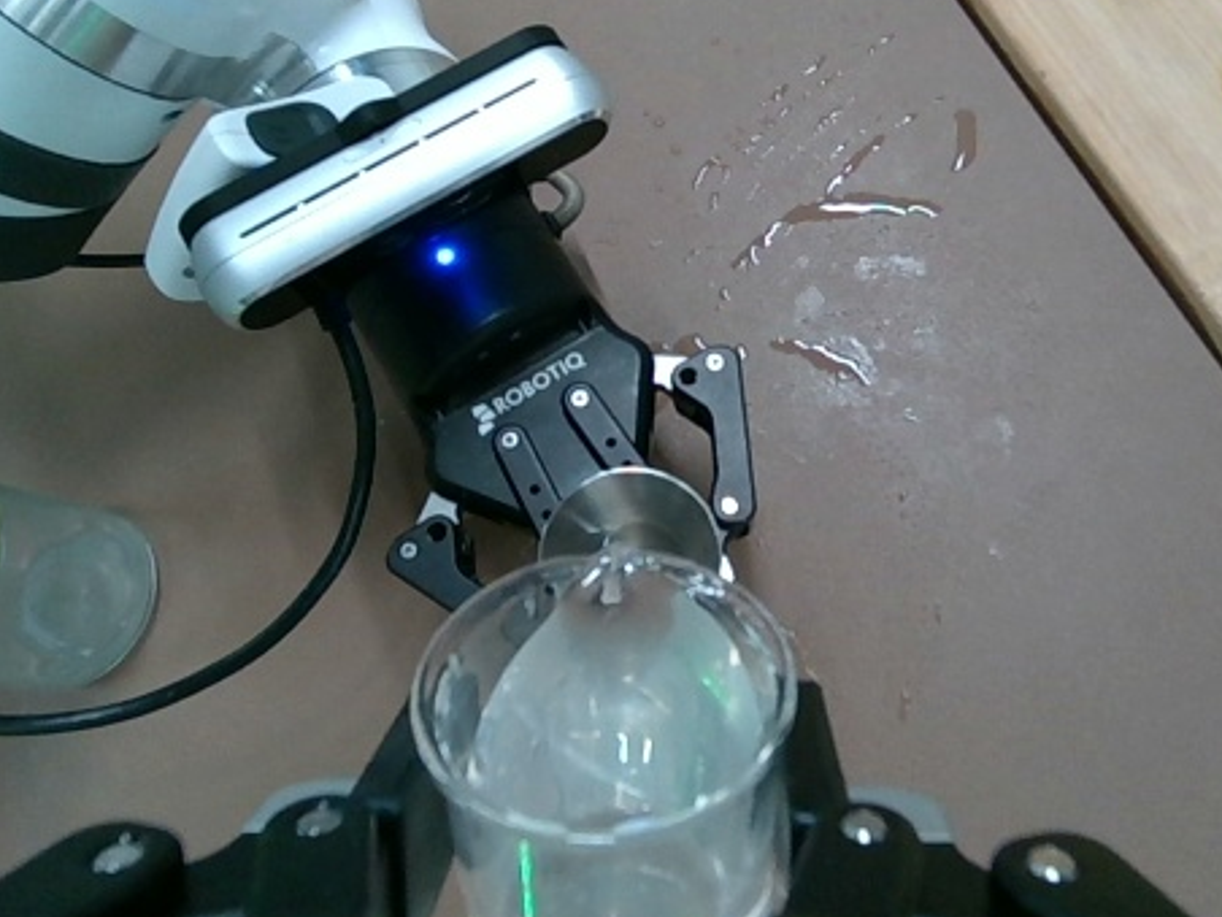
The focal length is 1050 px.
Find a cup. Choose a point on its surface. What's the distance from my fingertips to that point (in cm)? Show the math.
Where the fingertips would meet: pixel (623, 738), depth: about 16.4 cm
Cup: pixel (606, 772), depth: about 15.0 cm
Ahead = object depth - fingertip depth = 15.0 - 16.4 = -1.4 cm
Right of the fingertips: about -0.2 cm
Down from the fingertips: about 0.0 cm
Straight-line distance = sqrt(ahead^2 + right^2 + down^2) = sqrt((-1.4)^2 + (-0.2)^2 + 0.0^2) = 1.4 cm
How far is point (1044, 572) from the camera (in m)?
0.372
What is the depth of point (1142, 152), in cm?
39.8
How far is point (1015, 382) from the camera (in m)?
0.396
